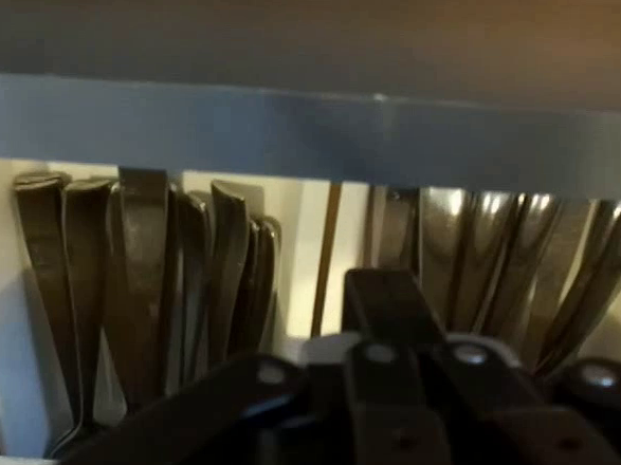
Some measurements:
1. How do the drawer seen at 189,122 and the point at 545,289 compare, which is closer to the camera?
a: the point at 545,289
b: the drawer seen at 189,122
b
2. How do the point at 50,16 and the point at 62,440 compare, which is closer to the camera?
a: the point at 50,16
b: the point at 62,440
a
3. How do the point at 334,96 and the point at 54,238 compare, which is closer to the camera?
a: the point at 334,96
b: the point at 54,238
a
4. What's the distance to the point at 318,153 from the camera position?
a: 159 millimeters
b: 74 millimeters
c: 16 millimeters
d: 35 millimeters
a
